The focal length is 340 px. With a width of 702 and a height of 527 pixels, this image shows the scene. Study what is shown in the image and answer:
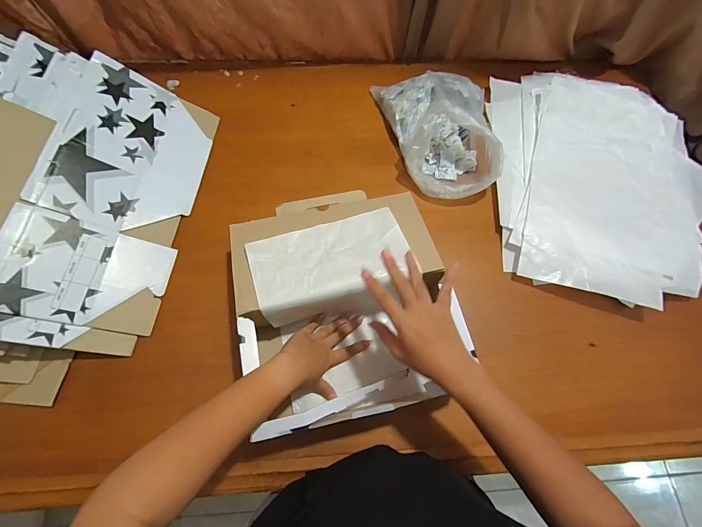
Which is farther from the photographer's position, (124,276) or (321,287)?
(124,276)

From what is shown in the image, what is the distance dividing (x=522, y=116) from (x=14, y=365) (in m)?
0.920

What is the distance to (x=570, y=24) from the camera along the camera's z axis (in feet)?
2.039

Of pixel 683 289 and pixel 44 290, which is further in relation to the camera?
pixel 683 289

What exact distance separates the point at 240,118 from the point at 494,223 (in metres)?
0.506

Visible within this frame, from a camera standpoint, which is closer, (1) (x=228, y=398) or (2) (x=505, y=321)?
(1) (x=228, y=398)

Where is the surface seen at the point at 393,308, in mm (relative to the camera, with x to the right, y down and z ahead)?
(46, 49, 369)

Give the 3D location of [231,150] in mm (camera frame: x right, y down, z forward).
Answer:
(-219, -208, 623)

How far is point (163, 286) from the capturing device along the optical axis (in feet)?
1.736

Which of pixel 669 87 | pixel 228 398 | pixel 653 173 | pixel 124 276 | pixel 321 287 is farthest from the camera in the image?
pixel 669 87

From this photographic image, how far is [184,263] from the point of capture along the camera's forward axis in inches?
21.62

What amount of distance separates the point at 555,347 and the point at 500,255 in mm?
164

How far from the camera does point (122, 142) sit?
537 mm

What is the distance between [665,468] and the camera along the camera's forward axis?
3.717 ft

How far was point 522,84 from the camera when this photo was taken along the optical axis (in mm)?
679

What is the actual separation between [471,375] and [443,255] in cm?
28.3

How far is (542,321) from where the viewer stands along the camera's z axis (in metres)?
0.537

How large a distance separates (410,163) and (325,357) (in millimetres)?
355

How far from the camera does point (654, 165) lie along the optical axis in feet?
2.001

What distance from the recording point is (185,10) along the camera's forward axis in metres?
0.584

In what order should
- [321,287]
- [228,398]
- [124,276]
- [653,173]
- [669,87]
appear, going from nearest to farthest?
1. [228,398]
2. [321,287]
3. [124,276]
4. [653,173]
5. [669,87]

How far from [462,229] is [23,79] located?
0.712 m

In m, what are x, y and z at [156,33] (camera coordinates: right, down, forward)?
(-0.364, -0.432, 0.636)
